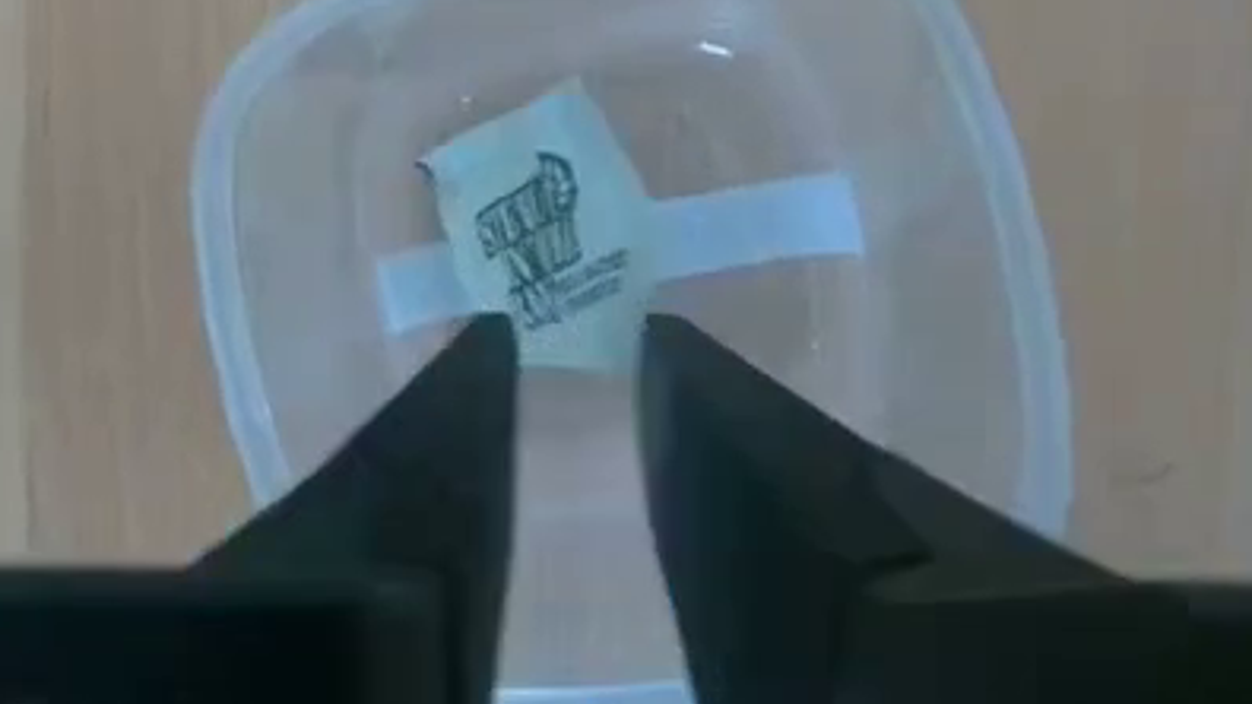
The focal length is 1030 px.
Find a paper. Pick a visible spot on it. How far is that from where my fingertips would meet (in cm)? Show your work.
Where the fingertips would meet: pixel (583, 385), depth: about 10.9 cm
Paper: pixel (546, 204), depth: about 15.5 cm
Forward = object depth - fingertip depth = 15.5 - 10.9 = 4.6 cm
Right of the fingertips: about -0.1 cm
Down from the fingertips: about -1.9 cm
Distance = sqrt(forward^2 + right^2 + down^2) = sqrt(4.6^2 + (-0.1)^2 + (-1.9)^2) = 5.0 cm
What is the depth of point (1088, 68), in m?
0.15
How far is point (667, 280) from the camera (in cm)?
15.9
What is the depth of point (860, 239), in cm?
15.6
